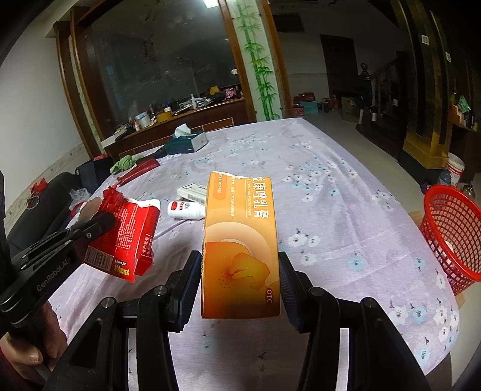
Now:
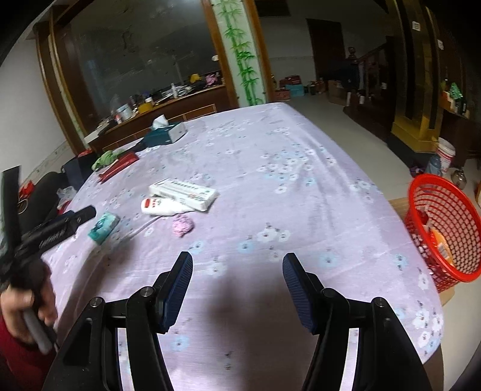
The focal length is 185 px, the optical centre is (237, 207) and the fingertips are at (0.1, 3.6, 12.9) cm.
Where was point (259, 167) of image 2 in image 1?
[285, 178]
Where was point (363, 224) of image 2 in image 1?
[385, 231]
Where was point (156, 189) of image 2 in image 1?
[184, 192]
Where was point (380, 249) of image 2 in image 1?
[402, 252]
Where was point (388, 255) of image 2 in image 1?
[409, 257]
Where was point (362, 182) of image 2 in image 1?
[381, 193]
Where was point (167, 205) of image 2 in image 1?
[195, 208]
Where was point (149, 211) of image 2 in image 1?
[175, 214]
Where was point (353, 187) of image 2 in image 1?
[374, 197]
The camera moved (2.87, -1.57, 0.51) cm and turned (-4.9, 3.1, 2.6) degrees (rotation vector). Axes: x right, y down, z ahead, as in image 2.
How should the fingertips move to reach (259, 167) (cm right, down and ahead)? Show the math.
In image 1: (285, 178)
Lens distortion: too large to triangulate
Estimated depth ≈ 33.8 cm
Right of the camera ≈ 4.2 cm
Down from the camera ≈ -7.4 cm
From the fingertips = (right, down, depth) − fingertips = (4.2, -7.4, 33.8) − (0.1, 3.6, 12.9) = (4.1, -11.0, 20.9) cm
Between the fingers? no
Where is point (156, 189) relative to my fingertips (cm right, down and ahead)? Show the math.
In image 1: (184, 192)
Lens distortion: too large to triangulate
Estimated depth ≈ 28.7 cm
Right of the camera ≈ -13.5 cm
Down from the camera ≈ -3.0 cm
From the fingertips = (right, down, depth) − fingertips = (-13.5, -3.0, 28.7) − (0.1, 3.6, 12.9) = (-13.6, -6.6, 15.8) cm
Between the fingers? no
